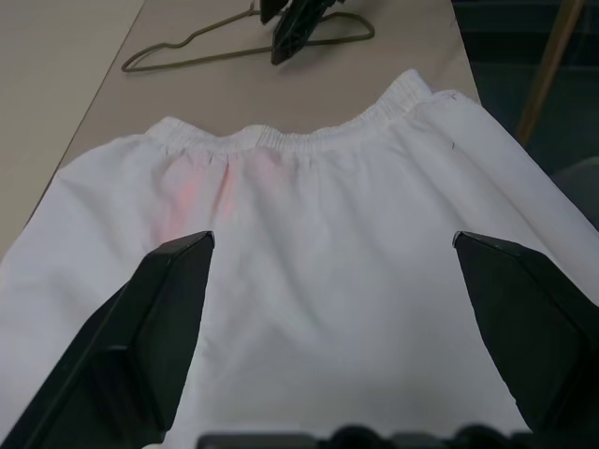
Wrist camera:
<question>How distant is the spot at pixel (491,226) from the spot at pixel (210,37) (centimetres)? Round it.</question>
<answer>Roughly 37 cm</answer>
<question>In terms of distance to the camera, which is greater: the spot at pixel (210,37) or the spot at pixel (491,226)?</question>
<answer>The spot at pixel (210,37)</answer>
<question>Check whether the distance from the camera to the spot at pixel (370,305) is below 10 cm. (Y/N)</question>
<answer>N</answer>
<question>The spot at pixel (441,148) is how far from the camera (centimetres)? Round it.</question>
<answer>Roughly 26 cm</answer>
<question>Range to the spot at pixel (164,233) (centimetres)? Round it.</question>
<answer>Roughly 27 cm</answer>
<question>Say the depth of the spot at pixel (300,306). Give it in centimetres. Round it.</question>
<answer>Roughly 23 cm</answer>
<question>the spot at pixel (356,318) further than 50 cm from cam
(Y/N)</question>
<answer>N</answer>
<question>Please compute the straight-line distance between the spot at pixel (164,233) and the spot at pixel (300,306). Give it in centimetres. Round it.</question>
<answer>Roughly 12 cm</answer>
